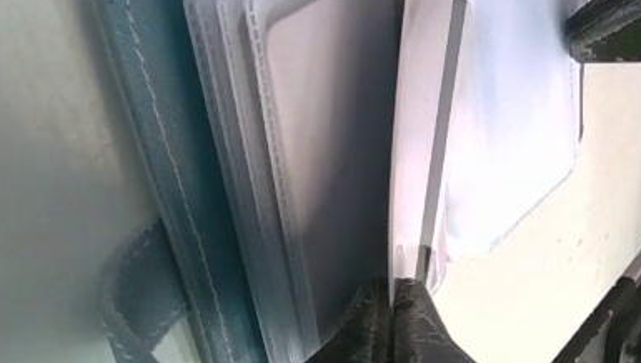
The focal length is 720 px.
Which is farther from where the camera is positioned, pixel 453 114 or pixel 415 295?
pixel 453 114

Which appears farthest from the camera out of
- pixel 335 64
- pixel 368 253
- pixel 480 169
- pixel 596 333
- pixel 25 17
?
pixel 596 333

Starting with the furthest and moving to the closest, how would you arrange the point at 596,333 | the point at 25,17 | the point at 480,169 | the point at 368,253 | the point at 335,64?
the point at 596,333
the point at 480,169
the point at 368,253
the point at 335,64
the point at 25,17

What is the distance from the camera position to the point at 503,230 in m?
0.201

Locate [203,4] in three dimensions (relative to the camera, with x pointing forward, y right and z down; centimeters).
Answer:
(10.3, -1.6, -2.5)

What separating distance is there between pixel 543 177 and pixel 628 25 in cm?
5.2

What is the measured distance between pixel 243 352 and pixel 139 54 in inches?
2.43

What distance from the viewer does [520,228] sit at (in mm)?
241

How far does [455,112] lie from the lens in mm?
167

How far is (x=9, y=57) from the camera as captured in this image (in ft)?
0.324

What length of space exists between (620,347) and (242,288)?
0.285 metres

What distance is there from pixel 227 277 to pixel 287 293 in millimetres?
11

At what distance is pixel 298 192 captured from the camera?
0.125 meters

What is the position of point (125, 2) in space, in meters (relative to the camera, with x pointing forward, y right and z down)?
(0.104, -0.027, -0.025)

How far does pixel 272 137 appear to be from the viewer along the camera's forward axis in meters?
0.115

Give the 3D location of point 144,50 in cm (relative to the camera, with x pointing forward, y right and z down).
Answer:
(10.8, -2.5, -1.9)

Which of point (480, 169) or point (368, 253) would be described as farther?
point (480, 169)

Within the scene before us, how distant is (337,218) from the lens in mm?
137

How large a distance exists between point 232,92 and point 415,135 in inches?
2.02

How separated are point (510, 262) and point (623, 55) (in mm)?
82

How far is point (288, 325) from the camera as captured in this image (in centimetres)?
13.5

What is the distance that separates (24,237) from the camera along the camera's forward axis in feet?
0.351

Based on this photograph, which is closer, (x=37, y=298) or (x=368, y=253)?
(x=37, y=298)
